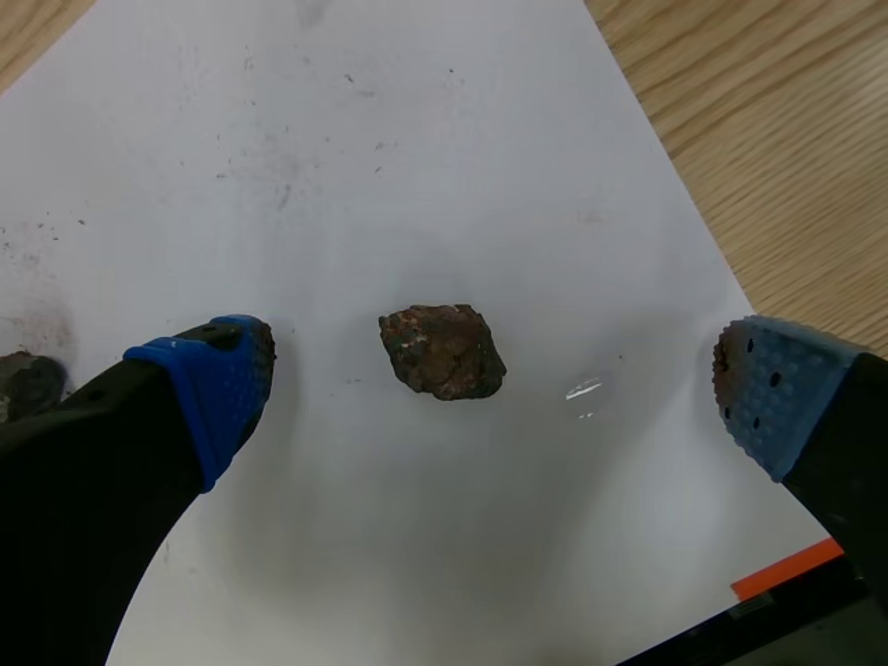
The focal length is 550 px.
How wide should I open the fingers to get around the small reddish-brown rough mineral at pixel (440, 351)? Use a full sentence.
The physical width of the small reddish-brown rough mineral at pixel (440, 351) comes out to 22mm.
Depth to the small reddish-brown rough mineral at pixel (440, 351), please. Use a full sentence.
From where the picture was taken, the small reddish-brown rough mineral at pixel (440, 351) is about 105mm away.
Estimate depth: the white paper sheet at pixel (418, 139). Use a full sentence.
Relative to the camera, the white paper sheet at pixel (418, 139) sits at a depth of 107mm.
